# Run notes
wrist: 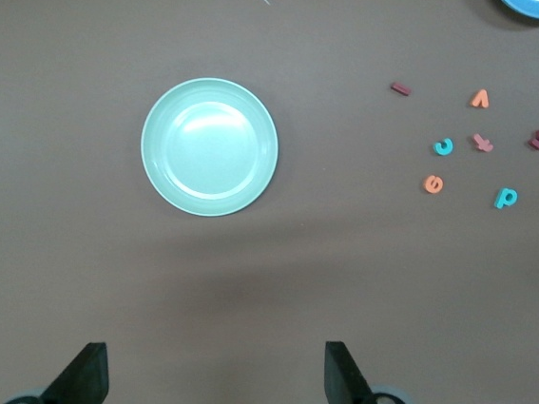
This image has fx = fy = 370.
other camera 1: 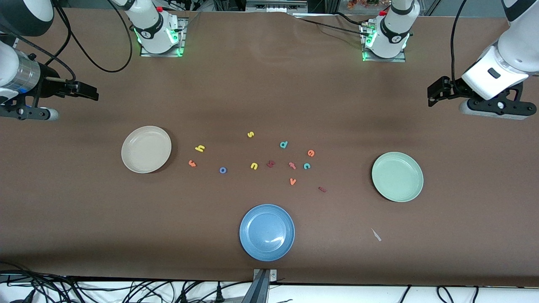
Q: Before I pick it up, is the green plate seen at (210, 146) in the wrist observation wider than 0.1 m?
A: Yep.
